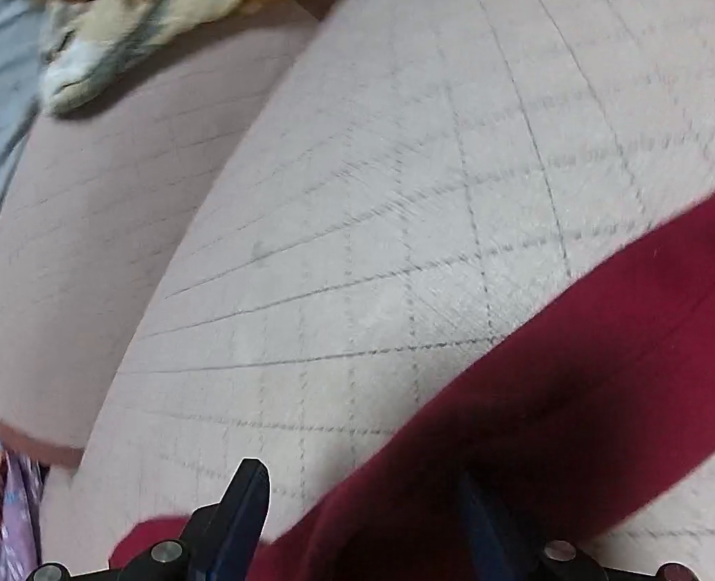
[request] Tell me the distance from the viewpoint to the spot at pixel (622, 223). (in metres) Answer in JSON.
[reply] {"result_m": 0.126}
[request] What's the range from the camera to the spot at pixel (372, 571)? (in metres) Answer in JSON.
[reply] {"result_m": 0.138}
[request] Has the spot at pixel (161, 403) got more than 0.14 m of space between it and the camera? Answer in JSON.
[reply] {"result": true}
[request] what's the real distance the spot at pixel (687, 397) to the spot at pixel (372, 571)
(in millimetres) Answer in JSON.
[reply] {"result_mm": 129}
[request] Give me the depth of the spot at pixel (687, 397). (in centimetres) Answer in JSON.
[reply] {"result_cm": 9.3}
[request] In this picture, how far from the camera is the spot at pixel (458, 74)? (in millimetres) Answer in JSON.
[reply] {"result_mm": 203}
